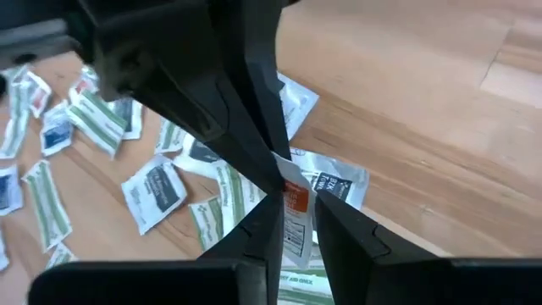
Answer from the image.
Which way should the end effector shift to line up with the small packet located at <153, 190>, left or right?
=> Left
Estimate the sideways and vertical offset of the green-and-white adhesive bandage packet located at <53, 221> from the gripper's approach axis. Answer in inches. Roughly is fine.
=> Left: 9 in and down: 4 in
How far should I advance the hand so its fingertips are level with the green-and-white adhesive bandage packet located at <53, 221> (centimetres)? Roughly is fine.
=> 12 cm
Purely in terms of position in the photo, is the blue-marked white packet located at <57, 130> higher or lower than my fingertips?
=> Higher
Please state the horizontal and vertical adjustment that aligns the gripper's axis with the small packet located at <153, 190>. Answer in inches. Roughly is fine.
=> Left: 4 in and down: 2 in
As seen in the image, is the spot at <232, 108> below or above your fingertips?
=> Above
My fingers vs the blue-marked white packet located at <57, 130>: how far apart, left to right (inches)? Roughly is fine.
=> Left: 9 in
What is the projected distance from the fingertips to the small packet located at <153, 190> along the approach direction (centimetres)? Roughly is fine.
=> 10 cm
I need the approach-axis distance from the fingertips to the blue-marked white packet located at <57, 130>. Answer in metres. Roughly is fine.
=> 0.17 m
